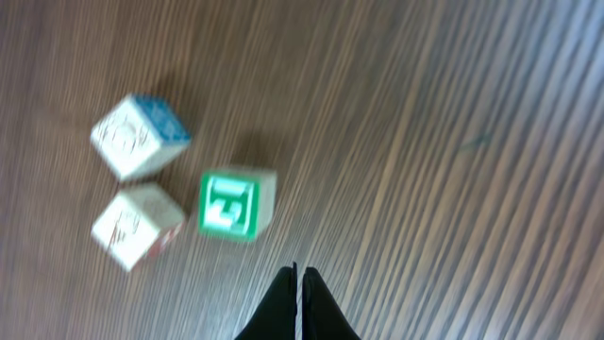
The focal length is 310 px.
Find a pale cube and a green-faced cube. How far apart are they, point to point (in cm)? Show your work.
Pale cube: at (139, 137), depth ≈ 14.9 cm
Green-faced cube: at (238, 189), depth ≈ 14.3 cm
Difference in the image plane ≈ 5.6 cm
Depth difference = 14.9 - 14.3 = 0.6 cm
Total distance = √(difference in the image plane² + depth difference²) = √(5.6² + 0.6²) = 5.6 cm
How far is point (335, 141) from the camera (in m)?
0.16
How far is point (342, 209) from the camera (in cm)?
16.6
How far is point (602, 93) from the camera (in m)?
0.14
